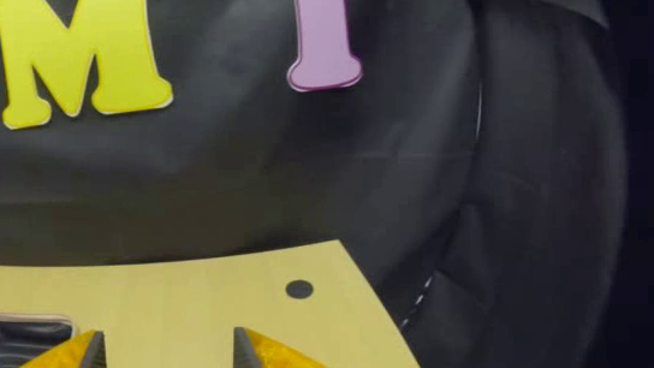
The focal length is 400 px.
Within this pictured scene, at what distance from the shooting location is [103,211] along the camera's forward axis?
71.1 centimetres

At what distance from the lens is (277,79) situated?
69.9 cm

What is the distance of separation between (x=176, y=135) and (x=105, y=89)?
166 millimetres

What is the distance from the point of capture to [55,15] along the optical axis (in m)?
0.542

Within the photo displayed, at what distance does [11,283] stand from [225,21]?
2.543 ft

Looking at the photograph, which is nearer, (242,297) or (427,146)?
(242,297)

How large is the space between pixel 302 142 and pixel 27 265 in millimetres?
712

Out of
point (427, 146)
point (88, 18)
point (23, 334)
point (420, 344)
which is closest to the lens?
point (23, 334)

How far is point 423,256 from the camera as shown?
1.039 m

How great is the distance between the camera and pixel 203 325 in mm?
630

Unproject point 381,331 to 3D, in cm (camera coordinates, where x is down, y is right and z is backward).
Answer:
(28.2, 11.7, -65.8)

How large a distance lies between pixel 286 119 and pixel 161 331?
0.493m

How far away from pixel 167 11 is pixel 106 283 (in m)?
0.628

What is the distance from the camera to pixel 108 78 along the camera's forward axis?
2.008ft

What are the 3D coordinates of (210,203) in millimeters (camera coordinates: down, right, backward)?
(44, -232, -770)

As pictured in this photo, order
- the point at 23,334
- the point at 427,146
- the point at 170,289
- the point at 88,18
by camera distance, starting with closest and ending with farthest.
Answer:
the point at 23,334 → the point at 88,18 → the point at 170,289 → the point at 427,146

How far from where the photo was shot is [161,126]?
0.671 metres

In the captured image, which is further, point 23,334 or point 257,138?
point 257,138

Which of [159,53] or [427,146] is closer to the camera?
[159,53]

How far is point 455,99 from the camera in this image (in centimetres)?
87.2

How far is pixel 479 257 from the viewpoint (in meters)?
1.032

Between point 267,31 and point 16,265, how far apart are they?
2.692 feet

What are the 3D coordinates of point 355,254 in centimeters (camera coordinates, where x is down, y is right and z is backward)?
(18.4, 7.5, -94.4)
